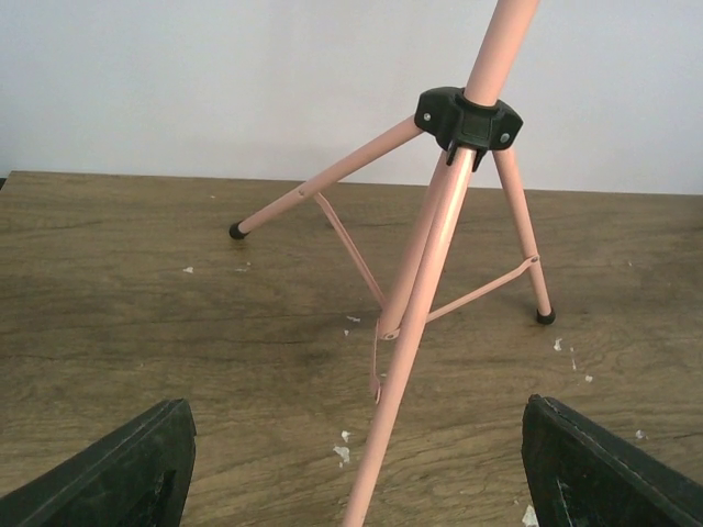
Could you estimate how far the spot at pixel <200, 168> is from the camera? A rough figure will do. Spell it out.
five hundred sixty-three millimetres

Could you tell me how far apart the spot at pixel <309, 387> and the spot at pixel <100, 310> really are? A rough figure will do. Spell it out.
two hundred fourteen millimetres

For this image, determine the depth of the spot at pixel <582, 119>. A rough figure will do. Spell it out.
six hundred thirteen millimetres

